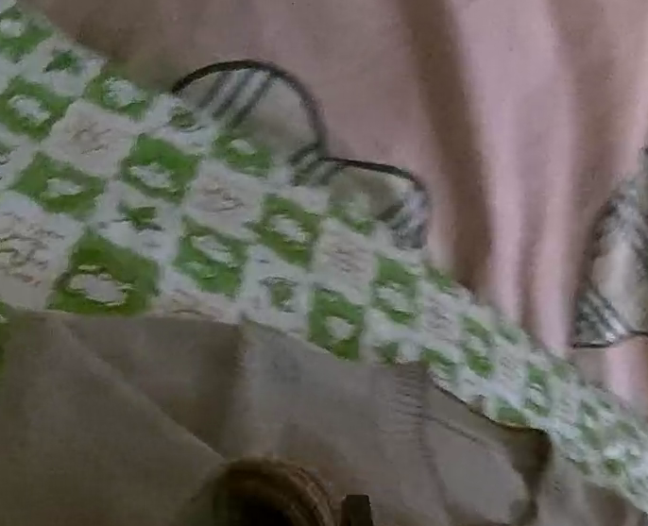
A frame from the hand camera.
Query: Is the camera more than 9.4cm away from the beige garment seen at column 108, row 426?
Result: Yes
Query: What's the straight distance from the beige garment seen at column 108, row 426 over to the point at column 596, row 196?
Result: 38.6cm
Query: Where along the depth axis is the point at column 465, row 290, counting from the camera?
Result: 42.7cm
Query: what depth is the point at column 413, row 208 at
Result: 40.9cm
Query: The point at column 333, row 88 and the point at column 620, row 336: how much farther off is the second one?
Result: 15.0cm
